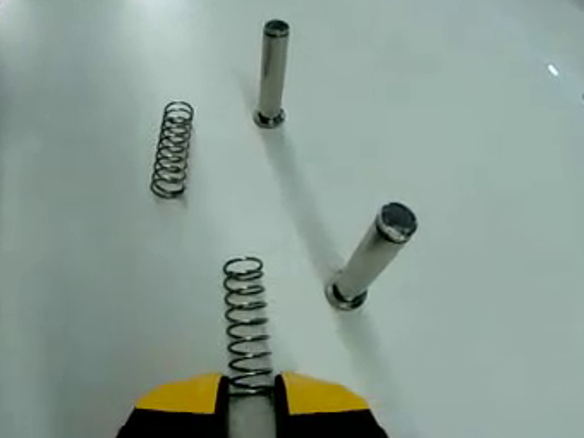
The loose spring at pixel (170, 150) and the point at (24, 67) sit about 163 mm from each other.
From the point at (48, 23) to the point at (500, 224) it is 378 mm.
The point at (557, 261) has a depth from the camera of 165 mm.
